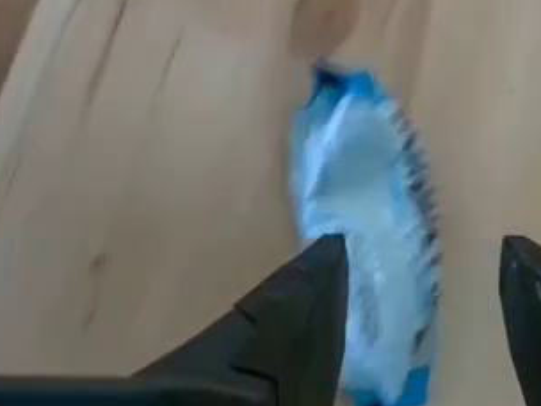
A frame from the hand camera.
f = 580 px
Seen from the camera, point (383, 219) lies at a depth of 5.3 inches.
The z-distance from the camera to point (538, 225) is 6.5 inches.
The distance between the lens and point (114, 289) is 5.5 inches.
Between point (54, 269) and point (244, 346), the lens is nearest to point (244, 346).
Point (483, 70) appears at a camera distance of 6.5 inches.
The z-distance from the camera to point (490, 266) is 6.3 inches.
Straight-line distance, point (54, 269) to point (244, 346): 3.2 inches.
